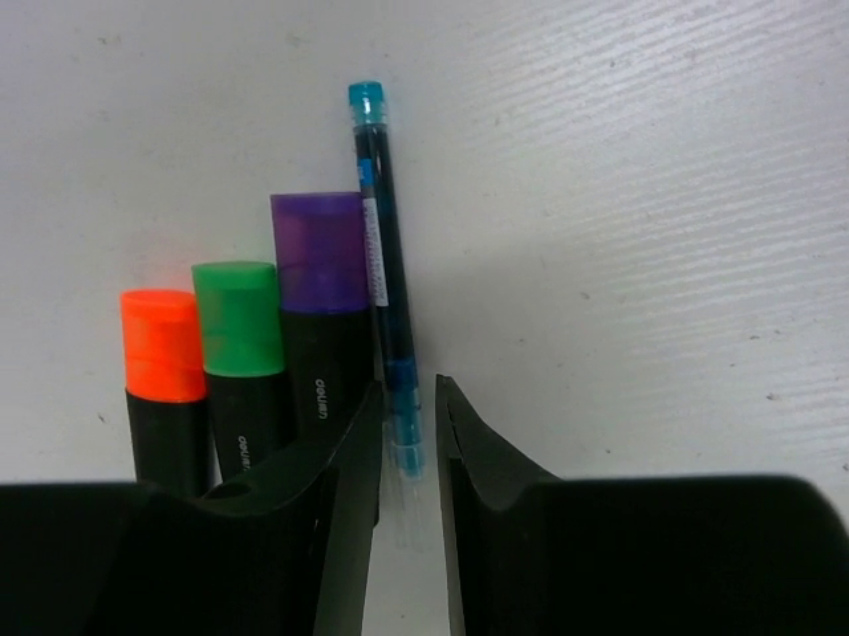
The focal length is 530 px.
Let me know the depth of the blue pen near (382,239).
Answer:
Roughly 0.144 m
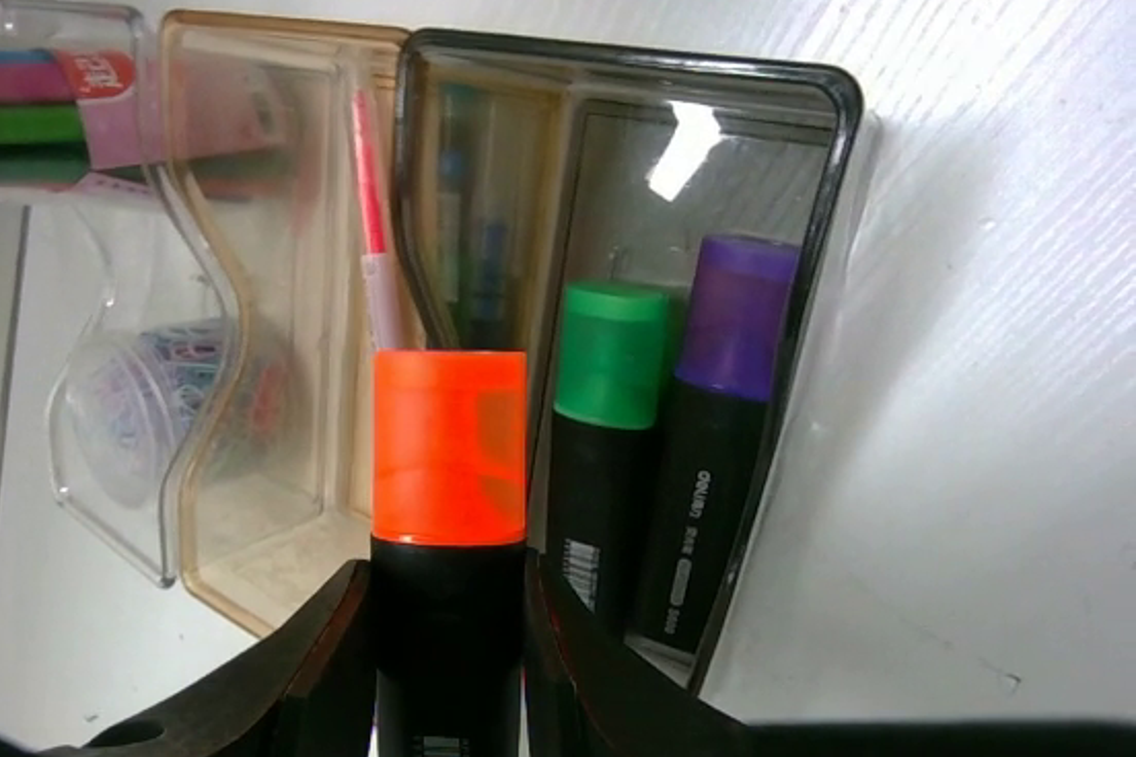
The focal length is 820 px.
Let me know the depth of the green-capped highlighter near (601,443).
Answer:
Roughly 0.201 m
